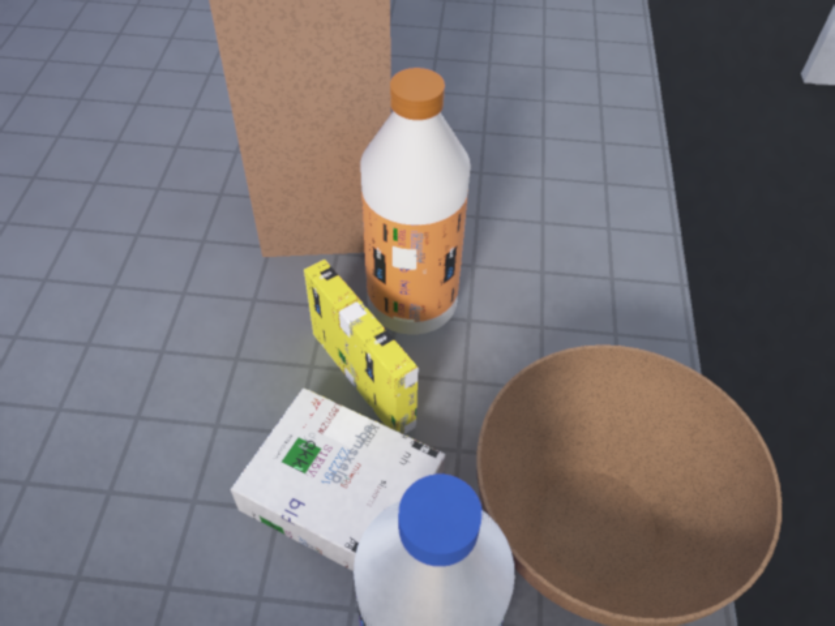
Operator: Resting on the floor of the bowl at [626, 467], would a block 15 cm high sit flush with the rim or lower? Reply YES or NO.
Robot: NO
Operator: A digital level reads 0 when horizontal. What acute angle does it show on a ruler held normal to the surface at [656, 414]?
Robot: roughly 28°
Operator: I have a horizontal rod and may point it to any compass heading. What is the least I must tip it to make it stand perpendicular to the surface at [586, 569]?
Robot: roughly 90°
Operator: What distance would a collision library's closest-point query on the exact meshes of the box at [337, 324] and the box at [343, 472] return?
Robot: roughly 1 cm
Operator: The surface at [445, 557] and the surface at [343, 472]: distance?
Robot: roughly 19 cm
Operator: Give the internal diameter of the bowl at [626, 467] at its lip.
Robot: roughly 15 cm
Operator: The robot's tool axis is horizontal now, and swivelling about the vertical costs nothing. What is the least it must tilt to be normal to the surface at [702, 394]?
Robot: roughly 8°
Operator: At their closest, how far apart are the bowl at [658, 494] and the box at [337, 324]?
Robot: roughly 5 cm
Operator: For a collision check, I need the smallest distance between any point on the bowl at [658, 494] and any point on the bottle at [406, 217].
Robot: roughly 10 cm
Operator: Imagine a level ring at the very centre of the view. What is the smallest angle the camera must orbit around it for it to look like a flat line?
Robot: roughly 52°
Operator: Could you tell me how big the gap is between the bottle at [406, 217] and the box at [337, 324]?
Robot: roughly 3 cm
